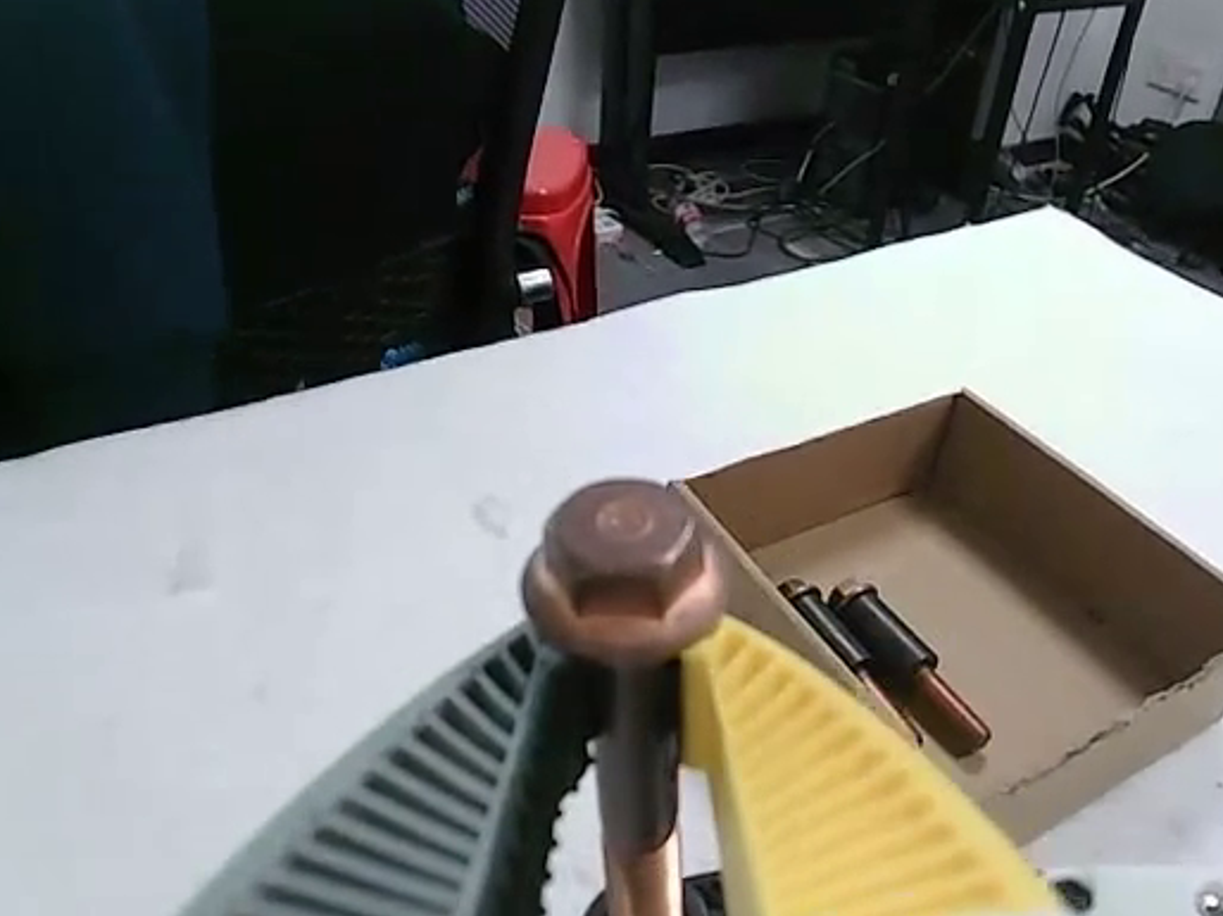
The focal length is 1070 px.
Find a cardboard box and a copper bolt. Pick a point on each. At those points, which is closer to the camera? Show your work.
Cardboard box: at (1095, 641), depth: about 40.8 cm
Copper bolt: at (624, 581), depth: about 10.7 cm
Compare the depths: 10.7 < 40.8
Closer: copper bolt
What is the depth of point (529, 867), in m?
0.091
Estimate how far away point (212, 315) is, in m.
0.525
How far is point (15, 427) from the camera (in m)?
0.508
